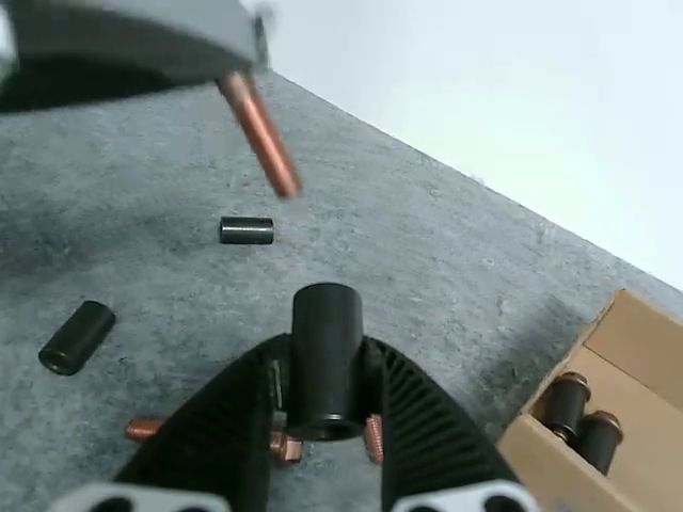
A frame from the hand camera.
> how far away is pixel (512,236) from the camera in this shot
around 41.9 centimeters
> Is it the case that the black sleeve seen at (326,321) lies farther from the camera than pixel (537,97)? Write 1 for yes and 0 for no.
0
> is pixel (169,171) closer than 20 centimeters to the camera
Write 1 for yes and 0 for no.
0
